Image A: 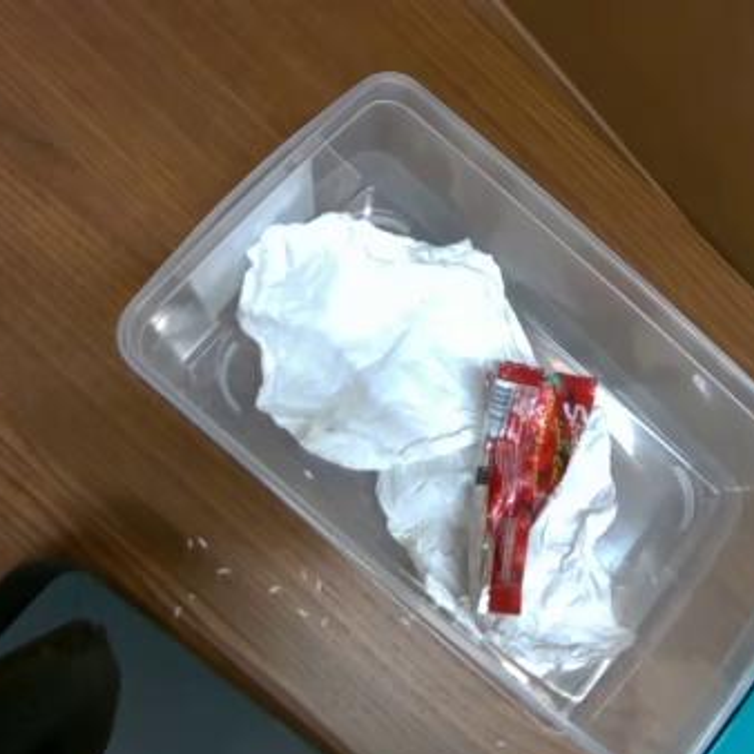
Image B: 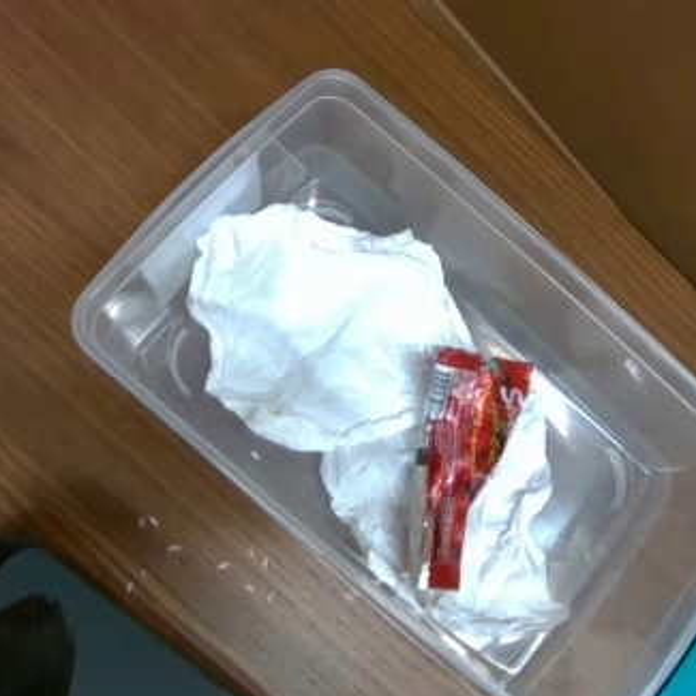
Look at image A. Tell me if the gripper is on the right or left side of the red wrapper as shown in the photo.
left
